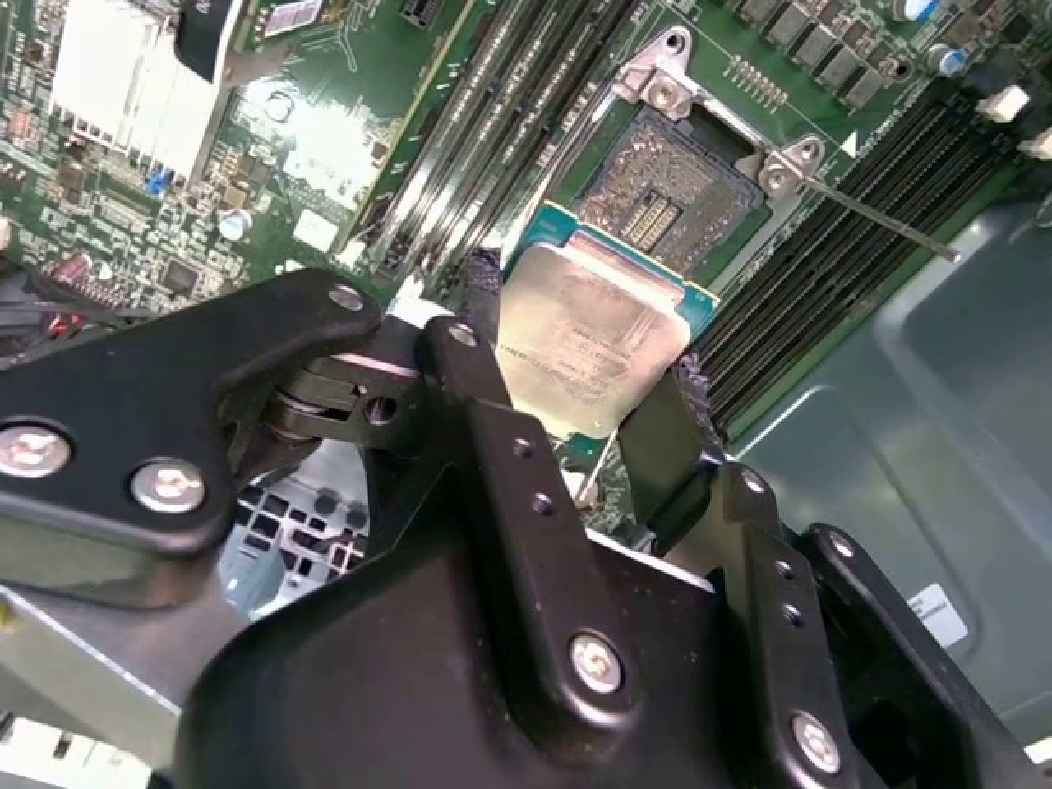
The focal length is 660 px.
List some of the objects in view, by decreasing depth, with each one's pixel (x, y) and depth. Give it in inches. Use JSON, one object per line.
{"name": "metal CPU socket", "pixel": [659, 189], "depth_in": 8.4}
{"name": "green computer motherboard", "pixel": [378, 143], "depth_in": 8.3}
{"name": "black RAM slot", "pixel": [934, 158], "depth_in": 8.1}
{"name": "metal CPU socket", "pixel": [587, 331], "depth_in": 5.6}

